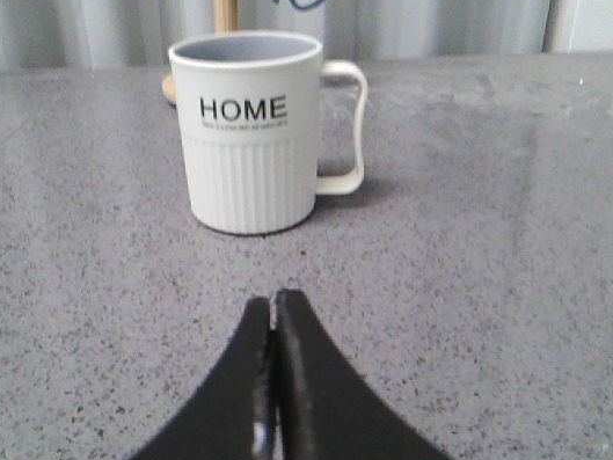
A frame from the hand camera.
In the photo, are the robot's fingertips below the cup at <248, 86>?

Yes.

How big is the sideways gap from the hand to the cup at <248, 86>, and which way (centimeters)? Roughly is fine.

Looks like 1 centimeter left.

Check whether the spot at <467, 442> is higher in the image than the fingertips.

No.

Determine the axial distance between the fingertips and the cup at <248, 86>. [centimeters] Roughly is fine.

The cup at <248, 86>: 17 centimeters.

